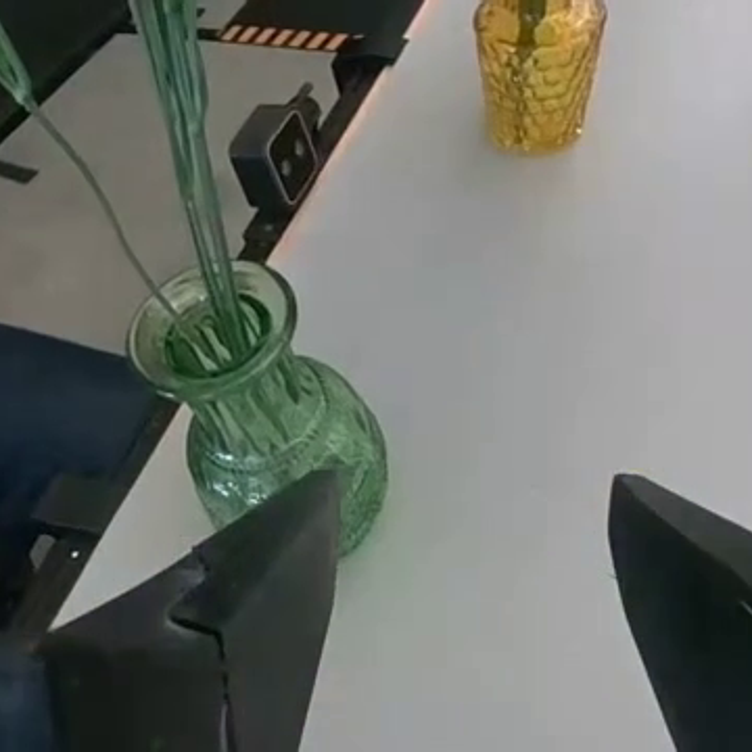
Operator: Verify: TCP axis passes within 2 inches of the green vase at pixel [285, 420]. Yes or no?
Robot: No
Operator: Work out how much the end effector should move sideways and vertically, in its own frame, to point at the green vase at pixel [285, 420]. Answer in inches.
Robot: To center the green vase at pixel [285, 420] on the tool axis, the gripper moves 2.1 inches left and 1.3 inches down.
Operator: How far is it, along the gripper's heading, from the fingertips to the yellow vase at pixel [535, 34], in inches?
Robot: Roughly 12.5 inches.
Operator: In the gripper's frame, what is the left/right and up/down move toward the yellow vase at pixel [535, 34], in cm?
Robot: Aligning the claw with the yellow vase at pixel [535, 34] in the gripper's own frame takes 5.4 centimetres right and 10.3 centimetres up.
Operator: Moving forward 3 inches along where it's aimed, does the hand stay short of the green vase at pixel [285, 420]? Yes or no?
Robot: Yes
